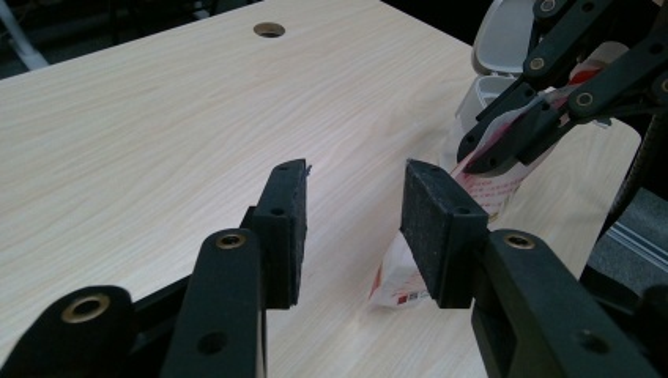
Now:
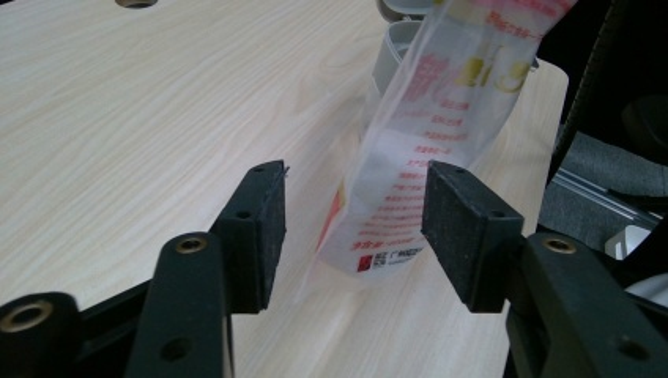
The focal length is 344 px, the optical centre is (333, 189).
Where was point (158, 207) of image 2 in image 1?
hidden
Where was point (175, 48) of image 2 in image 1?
[296, 71]
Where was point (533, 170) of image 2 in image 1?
[591, 215]
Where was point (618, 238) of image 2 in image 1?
out of view
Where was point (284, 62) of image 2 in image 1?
[380, 93]
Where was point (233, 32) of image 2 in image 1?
[342, 64]
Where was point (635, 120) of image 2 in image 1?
out of view
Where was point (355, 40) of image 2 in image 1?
[441, 81]
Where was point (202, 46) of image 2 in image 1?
[317, 73]
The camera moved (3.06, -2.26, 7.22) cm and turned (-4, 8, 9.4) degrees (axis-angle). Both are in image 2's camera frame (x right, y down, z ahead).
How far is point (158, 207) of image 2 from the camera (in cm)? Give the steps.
In image 1: hidden, so can't triangulate
Depth by eye ~ 25.9 cm
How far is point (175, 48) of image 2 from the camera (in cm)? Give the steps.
In image 1: (296, 71)
Lens distortion: small
With the camera's turn undone = (296, 71) rotated by (4, -8, -9.4) degrees = (223, 52)
Disparity in x = 223 - 175 = 48 px
Pixels from centre = 223 - 333 = -110 px
Depth = (focal length * move right - pixels from centre * move ahead) / disparity = (344 * 3.06 - (-110) * 7.22) / 48 = (1052.64 - (-794.2)) / 48 = 1846.84 / 48 = 38.5 cm
